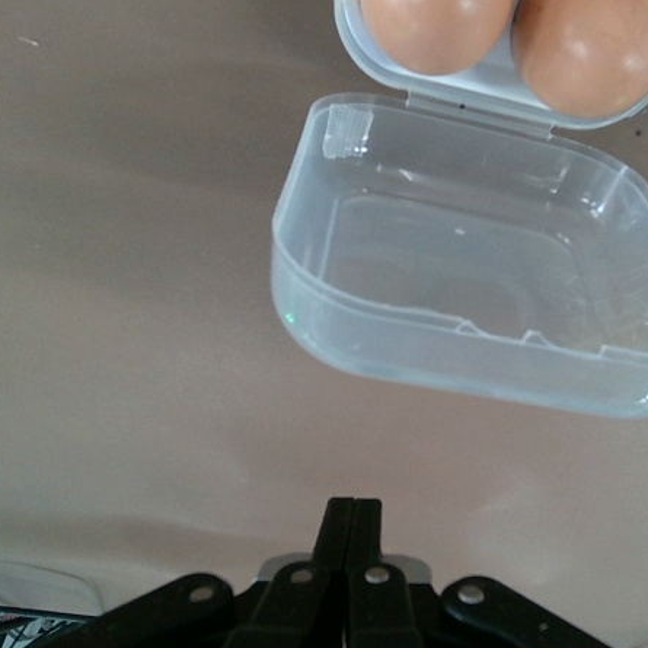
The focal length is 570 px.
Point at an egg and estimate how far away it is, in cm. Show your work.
Pixel: (437, 15)
Edges: (363, 19), (508, 19)
Size in the image = 508 - 363 = 145 px
True size: about 4.0 cm
Depth = focal length * true size / size in the image = 570 * 4.0 / 145 = 15.7 cm
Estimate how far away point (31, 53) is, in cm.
20.0
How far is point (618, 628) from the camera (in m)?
0.598
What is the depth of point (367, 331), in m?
0.126
